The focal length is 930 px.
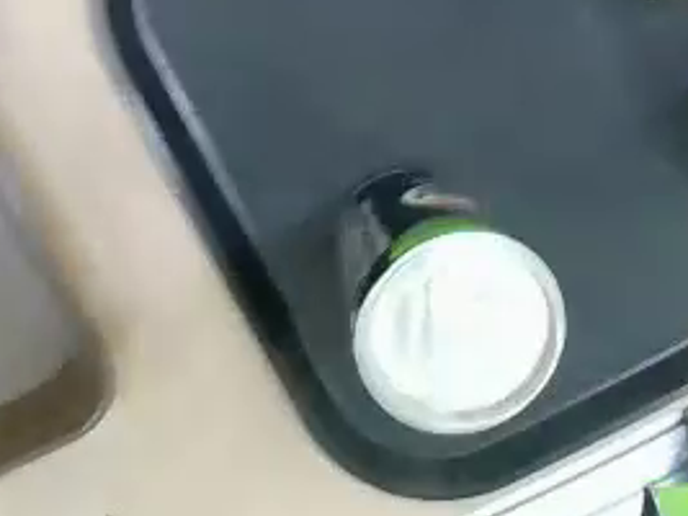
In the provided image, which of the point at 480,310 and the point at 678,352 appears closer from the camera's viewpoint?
the point at 480,310

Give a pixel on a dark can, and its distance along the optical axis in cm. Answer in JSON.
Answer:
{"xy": [452, 326], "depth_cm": 22.8}

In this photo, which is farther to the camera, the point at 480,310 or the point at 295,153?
the point at 295,153

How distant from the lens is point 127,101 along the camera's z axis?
0.327 metres

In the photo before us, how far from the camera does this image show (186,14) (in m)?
0.319

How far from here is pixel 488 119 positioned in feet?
1.103

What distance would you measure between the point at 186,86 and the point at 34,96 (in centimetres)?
5.7

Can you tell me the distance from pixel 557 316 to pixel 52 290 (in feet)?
0.647

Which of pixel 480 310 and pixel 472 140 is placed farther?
pixel 472 140

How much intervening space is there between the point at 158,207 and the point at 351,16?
99 mm

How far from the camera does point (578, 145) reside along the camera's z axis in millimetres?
341

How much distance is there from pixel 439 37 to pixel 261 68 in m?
0.065

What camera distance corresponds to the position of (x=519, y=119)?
1.105 ft

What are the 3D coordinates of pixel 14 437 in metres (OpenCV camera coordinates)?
(-0.128, 0.069, 0.342)

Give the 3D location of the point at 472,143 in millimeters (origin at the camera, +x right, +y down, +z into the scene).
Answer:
(47, -42, 338)

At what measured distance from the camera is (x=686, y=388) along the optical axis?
36.0cm

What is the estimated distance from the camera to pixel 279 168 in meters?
0.335

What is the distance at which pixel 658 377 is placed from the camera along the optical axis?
363mm
